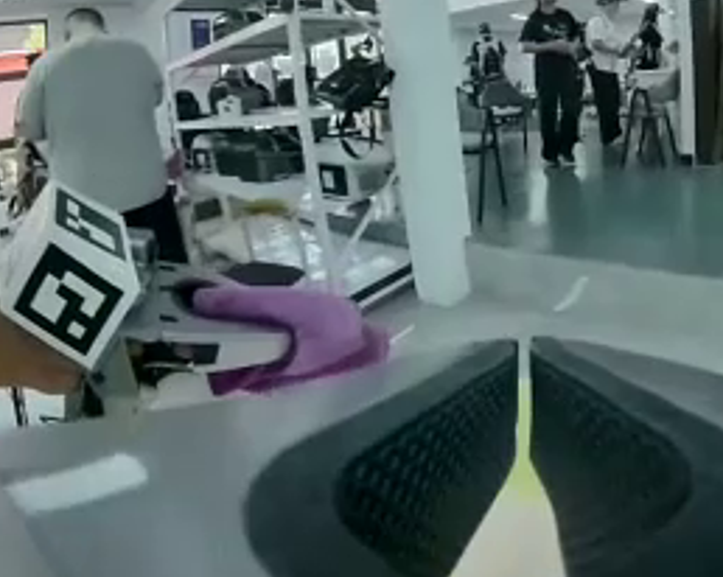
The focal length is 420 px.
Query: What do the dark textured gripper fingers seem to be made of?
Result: Rubber or soft plastic
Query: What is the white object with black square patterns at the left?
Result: A cube with fiducial markers
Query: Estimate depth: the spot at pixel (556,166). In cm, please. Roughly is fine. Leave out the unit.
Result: 306
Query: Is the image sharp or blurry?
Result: The image is somewhat blurry, with soft detail throughout.
